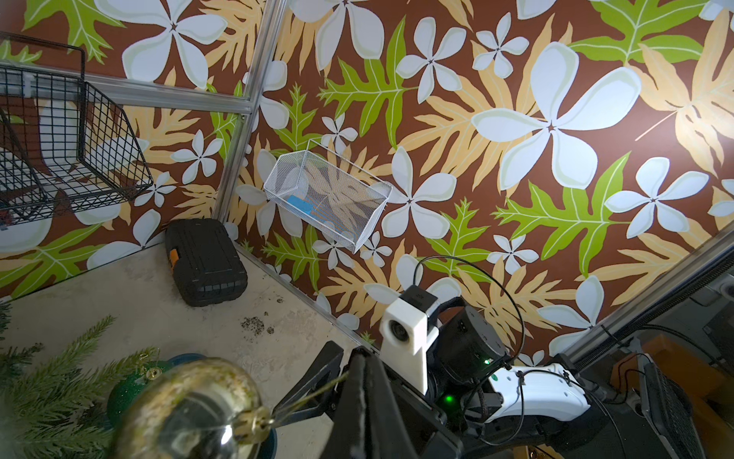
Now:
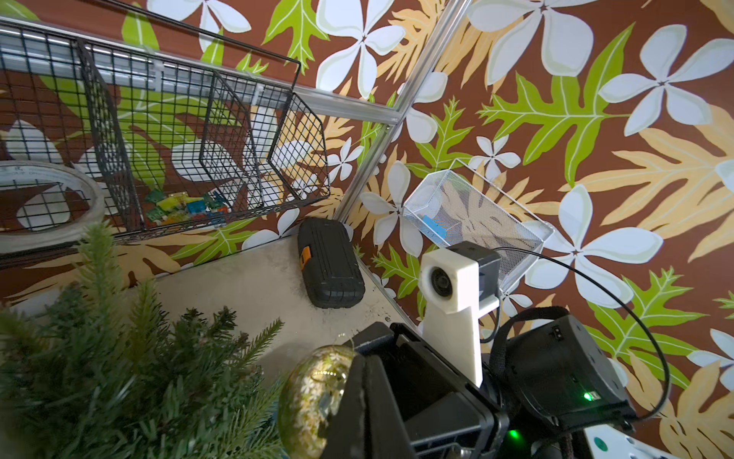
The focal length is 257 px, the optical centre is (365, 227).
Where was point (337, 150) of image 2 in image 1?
[188, 145]
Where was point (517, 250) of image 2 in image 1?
[372, 209]
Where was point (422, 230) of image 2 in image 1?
[290, 210]
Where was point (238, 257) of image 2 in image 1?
[83, 278]
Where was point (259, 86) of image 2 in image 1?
[28, 75]
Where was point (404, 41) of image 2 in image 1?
[229, 31]
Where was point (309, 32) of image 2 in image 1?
[91, 18]
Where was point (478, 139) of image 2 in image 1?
[323, 119]
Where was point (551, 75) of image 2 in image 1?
[362, 58]
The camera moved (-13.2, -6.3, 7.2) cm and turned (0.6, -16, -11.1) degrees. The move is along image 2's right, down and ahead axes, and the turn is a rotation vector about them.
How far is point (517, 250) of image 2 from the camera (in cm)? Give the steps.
Same point in image 1: (372, 209)
Lens distortion: small
With the camera's turn undone = (372, 209) rotated by (-0.6, 16, 11.1) degrees = (449, 220)
Disparity in x = 449 − 517 = -68 px
Pixels from centre = 449 − 365 = 84 px
Depth = (focal length × move right − pixels from centre × move ahead) / disparity = (257 × (-13.2) − 84 × 7.2) / (-68) = (-3392.4 − 604.8) / (-68) = -3997.2 / (-68) = 58.8 cm
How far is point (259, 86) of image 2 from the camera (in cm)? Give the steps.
Same point in image 1: (28, 75)
Lens distortion: small, but non-square pixels can throw off triangulation
Estimated depth ≈ 34.5 cm
